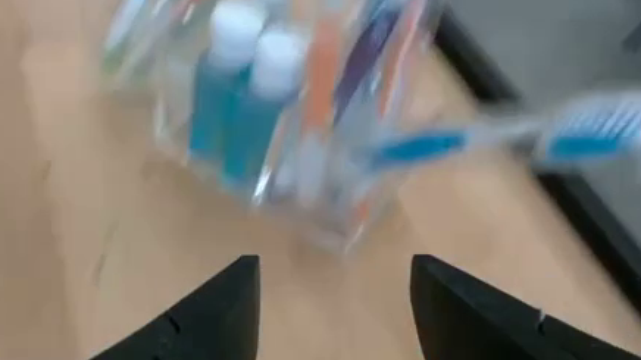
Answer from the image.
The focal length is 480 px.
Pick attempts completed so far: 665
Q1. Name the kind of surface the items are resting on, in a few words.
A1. A light wood-look surface

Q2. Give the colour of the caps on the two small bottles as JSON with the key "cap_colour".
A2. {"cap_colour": "white"}

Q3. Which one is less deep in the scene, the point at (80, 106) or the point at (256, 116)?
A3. point at (256, 116)

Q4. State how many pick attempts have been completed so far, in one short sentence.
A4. So far, 665 pick attempts have been completed.

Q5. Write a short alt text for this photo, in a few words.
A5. Blurry gripper view of toothbrushes and small bottles

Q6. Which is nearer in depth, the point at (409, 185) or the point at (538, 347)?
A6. point at (538, 347)

